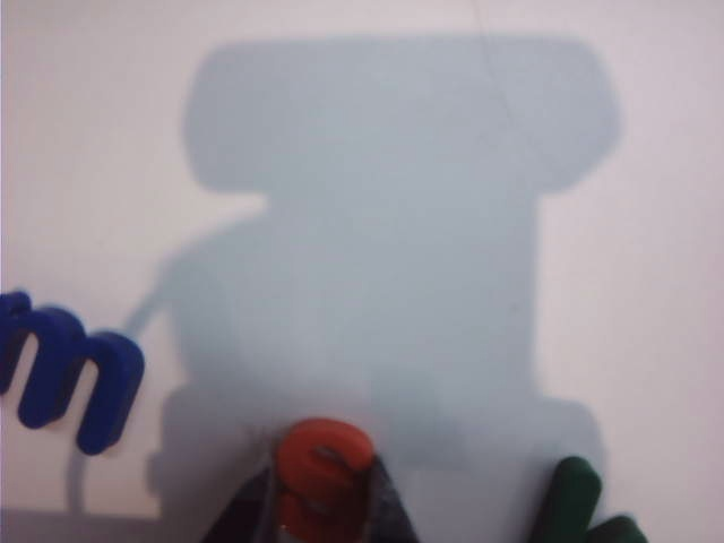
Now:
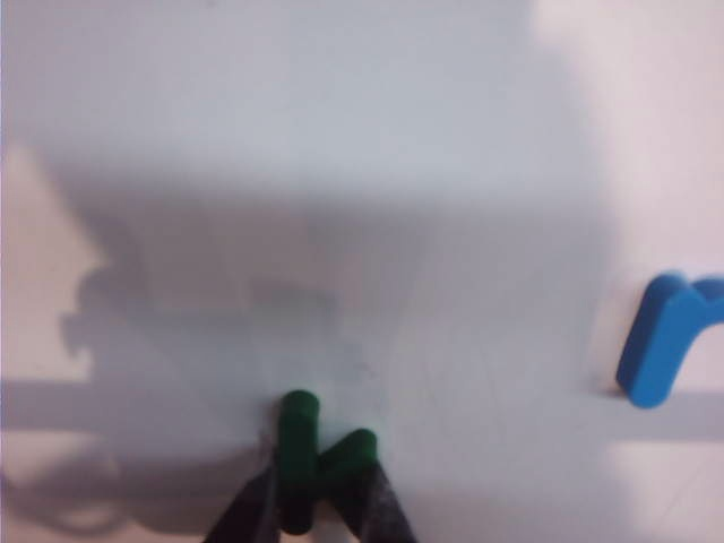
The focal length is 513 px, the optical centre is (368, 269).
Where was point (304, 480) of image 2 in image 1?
moved
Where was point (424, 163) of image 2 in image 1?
[641, 445]
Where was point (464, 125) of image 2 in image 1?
[676, 423]
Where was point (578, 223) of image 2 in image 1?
out of view
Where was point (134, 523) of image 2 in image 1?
out of view
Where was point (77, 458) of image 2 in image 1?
out of view
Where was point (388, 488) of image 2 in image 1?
on the gripper
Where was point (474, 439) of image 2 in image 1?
out of view
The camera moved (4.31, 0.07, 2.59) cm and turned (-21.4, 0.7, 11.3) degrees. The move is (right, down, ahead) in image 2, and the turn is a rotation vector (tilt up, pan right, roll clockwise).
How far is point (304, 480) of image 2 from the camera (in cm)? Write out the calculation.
Same point in image 1: it moved, so can't triangulate
Depth by eye ≈ 8.9 cm
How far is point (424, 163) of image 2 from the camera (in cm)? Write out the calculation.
Same point in image 1: (641, 445)
Lens distortion: small
Without the rotation = (641, 445) rotated by (21.4, -0.7, -11.3) degrees = (633, 195)
Shift in x = 633 - 424 = 209 px
Pixels from centre = 633 - 368 = 265 px
Depth = (focal length × move right - pixels from centre × move ahead) / shift = (513 × 4.31 - 265 × 2.59) / 209 = (2211.03 - 686.35) / 209 = 1524.68 / 209 = 7.3 cm
